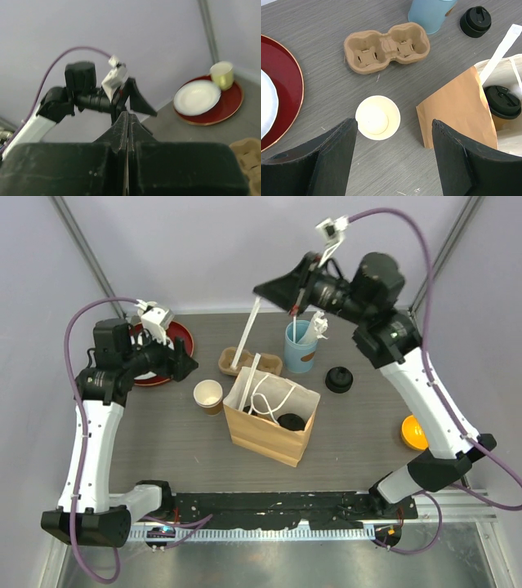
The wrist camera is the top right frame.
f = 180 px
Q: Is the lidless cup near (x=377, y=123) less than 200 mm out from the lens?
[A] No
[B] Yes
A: [A] No
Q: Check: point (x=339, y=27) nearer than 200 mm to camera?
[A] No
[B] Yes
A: [A] No
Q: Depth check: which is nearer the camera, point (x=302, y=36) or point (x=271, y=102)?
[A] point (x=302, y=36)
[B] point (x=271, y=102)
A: [B] point (x=271, y=102)
